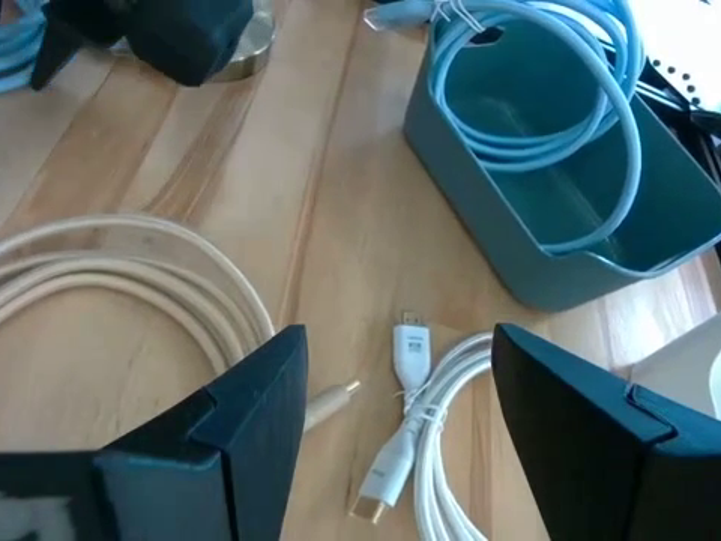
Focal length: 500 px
Tell me the gap between the fingertips and the beige coil located at (68, 301).
about 187 millimeters
